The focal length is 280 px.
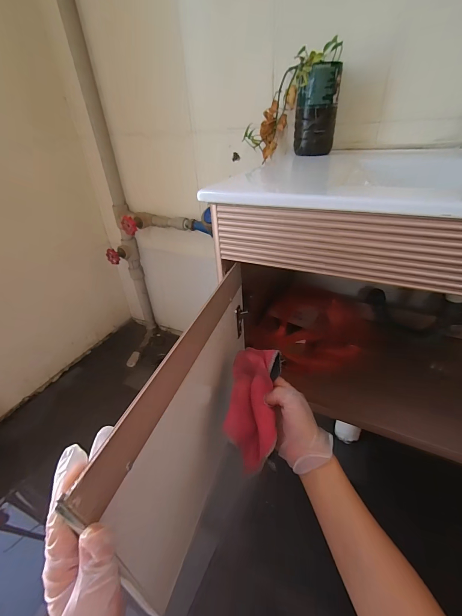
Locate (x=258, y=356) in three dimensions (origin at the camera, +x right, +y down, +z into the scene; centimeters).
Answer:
(3.9, 6.8, 39.9)

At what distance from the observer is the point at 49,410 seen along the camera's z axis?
3.819 feet

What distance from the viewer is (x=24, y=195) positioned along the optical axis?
1.108 metres

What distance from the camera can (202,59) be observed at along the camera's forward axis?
1001 millimetres

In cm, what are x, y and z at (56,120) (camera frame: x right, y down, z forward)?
(-72.3, -77.7, 118.0)

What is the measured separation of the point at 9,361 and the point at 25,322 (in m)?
0.150

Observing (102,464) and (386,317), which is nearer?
(102,464)

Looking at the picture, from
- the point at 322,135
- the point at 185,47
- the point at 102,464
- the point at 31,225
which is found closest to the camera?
the point at 102,464

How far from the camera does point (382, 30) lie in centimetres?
55.3

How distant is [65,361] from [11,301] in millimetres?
306

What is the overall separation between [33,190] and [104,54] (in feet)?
1.910

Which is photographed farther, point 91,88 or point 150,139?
point 150,139

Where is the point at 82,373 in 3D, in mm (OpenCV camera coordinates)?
(-659, 291, 1264)

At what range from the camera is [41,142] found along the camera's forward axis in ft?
3.753

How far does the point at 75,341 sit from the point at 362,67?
4.294ft

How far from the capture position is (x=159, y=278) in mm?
1253

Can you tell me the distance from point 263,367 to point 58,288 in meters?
1.123

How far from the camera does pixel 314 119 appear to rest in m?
0.604

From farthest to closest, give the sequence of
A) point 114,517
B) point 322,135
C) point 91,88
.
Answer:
point 91,88
point 322,135
point 114,517

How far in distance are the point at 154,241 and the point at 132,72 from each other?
1.750ft

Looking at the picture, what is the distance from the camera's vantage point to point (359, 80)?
1.986 feet

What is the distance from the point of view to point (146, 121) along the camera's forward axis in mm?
972

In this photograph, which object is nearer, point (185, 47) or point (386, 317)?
point (386, 317)
